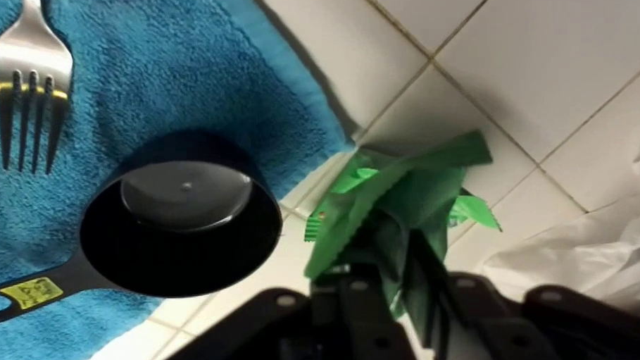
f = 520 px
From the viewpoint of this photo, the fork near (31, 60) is 21.0 cm away.
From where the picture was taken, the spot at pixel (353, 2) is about 23.9 cm away.
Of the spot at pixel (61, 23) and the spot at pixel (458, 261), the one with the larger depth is the spot at pixel (458, 261).
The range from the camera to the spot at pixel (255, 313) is 11.3 cm.
